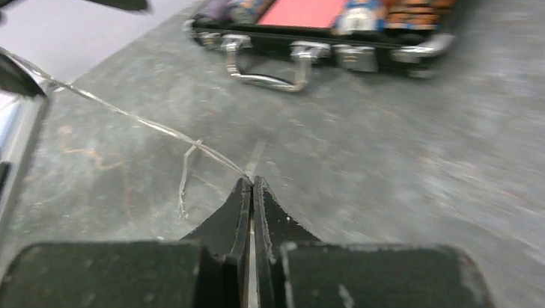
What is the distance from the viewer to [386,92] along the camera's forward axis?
26.2cm

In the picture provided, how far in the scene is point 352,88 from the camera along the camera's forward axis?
10.98 inches

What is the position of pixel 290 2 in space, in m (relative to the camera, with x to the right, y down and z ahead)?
(0.019, -0.166, 0.350)

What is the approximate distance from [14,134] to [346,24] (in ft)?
1.85

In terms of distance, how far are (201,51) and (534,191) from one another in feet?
1.20

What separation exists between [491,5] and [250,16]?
22.2cm

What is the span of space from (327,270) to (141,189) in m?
0.32

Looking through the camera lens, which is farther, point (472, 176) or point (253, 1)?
point (253, 1)

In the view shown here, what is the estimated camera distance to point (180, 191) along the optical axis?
0.970 feet

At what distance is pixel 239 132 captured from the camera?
12.02 inches

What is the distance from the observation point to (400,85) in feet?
0.85

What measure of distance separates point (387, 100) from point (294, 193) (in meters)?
0.10

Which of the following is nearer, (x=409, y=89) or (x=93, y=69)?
(x=409, y=89)

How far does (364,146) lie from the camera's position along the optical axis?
0.801 ft

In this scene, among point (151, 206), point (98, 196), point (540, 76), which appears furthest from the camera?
point (98, 196)

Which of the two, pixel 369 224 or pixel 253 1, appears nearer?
pixel 369 224

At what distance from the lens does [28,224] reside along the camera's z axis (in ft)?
1.20

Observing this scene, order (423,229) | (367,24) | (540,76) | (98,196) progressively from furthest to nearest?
(98,196) → (367,24) → (540,76) → (423,229)

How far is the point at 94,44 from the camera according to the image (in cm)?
58.4

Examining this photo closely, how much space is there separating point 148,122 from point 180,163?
9.5 centimetres

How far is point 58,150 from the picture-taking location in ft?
1.42

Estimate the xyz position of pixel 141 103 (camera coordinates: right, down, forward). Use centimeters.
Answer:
(-17.1, -6.6, 41.0)

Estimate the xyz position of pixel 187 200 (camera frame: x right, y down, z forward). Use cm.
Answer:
(-7.6, 4.2, 28.6)
